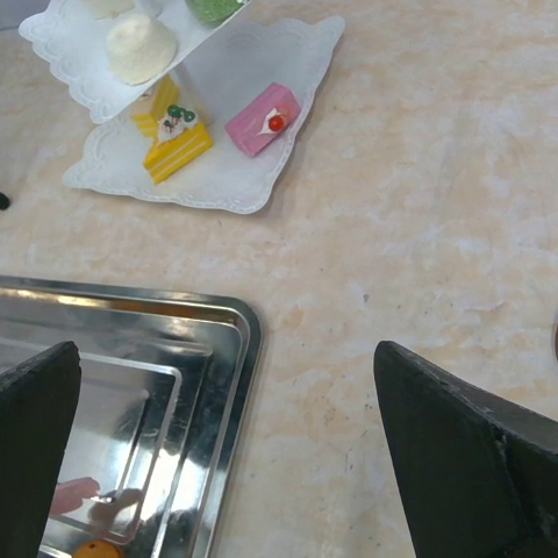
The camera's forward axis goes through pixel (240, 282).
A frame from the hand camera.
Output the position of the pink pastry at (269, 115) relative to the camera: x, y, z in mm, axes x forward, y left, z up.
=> [458, -27, 152]
